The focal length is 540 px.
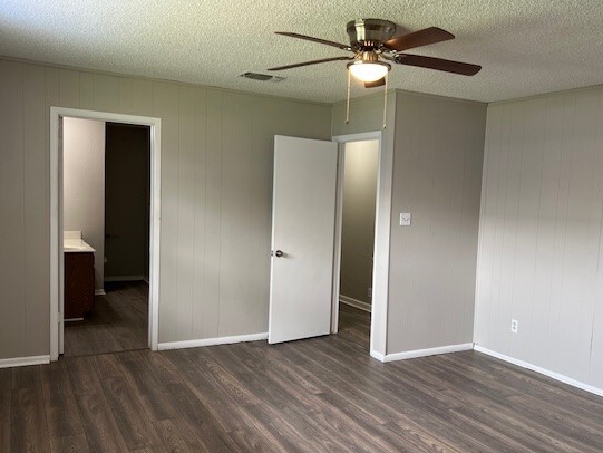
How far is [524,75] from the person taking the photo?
3.85m

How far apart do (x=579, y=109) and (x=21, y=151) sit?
4333 mm

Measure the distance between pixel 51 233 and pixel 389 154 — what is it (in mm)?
2811

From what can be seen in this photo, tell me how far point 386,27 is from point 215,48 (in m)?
1.24

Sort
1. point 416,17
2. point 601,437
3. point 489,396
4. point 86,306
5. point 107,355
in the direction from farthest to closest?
point 86,306, point 107,355, point 489,396, point 601,437, point 416,17

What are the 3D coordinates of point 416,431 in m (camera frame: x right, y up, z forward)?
(0.72, -1.28, 3.35)

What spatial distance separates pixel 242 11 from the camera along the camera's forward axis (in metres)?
2.81

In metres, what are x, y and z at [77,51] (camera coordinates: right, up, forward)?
(-1.54, 1.20, 3.83)

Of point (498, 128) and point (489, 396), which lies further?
point (498, 128)

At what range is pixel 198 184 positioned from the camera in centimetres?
492

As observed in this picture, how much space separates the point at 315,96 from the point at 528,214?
2203 millimetres

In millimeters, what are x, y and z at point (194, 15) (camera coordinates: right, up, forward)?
(-556, 1100, 2889)

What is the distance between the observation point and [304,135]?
544 cm

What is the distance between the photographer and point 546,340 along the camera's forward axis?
176 inches

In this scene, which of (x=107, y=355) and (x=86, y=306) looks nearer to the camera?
(x=107, y=355)

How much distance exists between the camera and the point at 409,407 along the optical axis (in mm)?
3722

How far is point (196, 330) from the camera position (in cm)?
502

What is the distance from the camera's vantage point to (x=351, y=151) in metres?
7.08

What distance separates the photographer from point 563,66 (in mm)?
3553

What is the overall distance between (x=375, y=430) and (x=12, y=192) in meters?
3.18

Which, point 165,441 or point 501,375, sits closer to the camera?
point 165,441

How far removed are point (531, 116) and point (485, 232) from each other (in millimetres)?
1118

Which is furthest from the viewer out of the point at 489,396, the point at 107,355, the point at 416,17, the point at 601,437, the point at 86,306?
the point at 86,306
